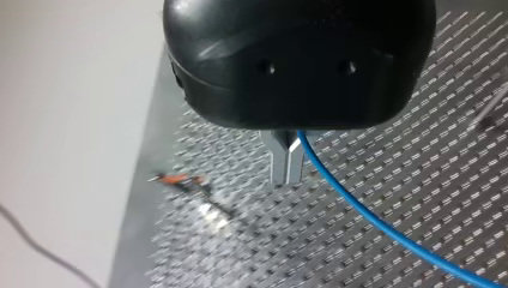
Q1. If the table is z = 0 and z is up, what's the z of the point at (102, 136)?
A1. approximately 0.0 centimetres

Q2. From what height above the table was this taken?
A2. approximately 41.8 centimetres

